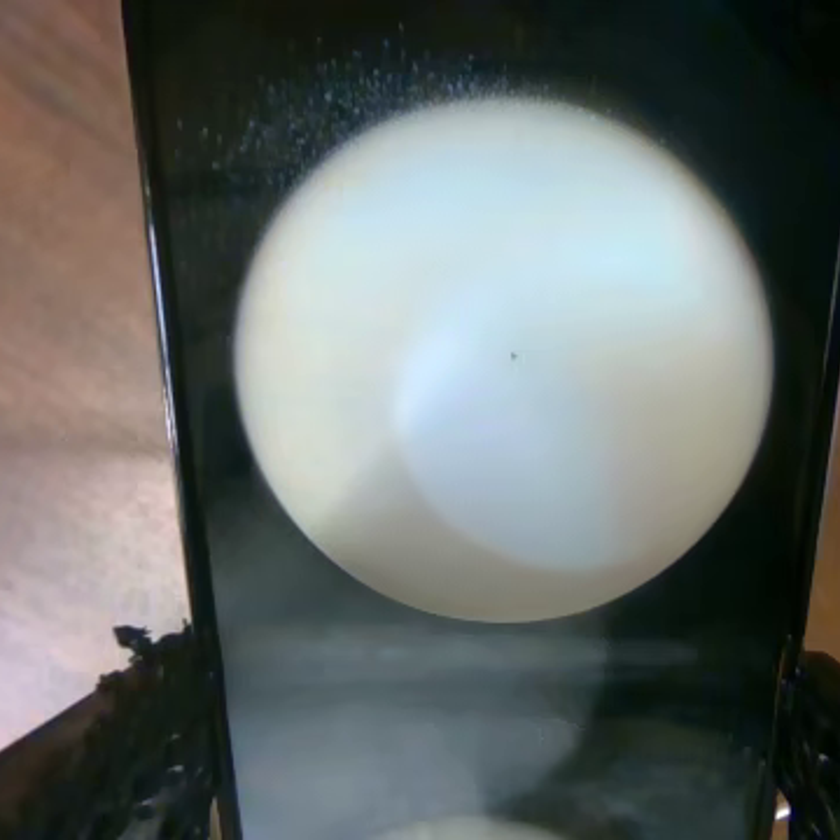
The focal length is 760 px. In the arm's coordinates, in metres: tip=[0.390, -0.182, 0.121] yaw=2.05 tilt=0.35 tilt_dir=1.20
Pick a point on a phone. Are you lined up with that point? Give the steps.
Phone: pixel (575, 722)
Spot straight below the gripper: (504, 689)
Offset right in the image ≈ 0.007 m
Offset up in the image ≈ 0.001 m
Image right, in the arm's axes = (cos(yaw), sin(yaw)) = (cos(2.05), sin(2.05)) = (-0.461, 0.887)
Image up, in the arm's axes = (-sin(yaw), cos(yaw)) = (-0.887, -0.461)
Move = offset right × image right + offset up × image up = 0.007 × (-0.461, 0.887) + 0.001 × (-0.887, -0.461) = (-0.004, 0.006) m
Target = tip + move = (0.390, -0.182) + (-0.004, 0.006) = (0.386, -0.176) m
Distance to move = √((-0.004)² + 0.006²) = 0.007 m
Lined up (within 0.02 m)? 0.007 < 0.02, so yes
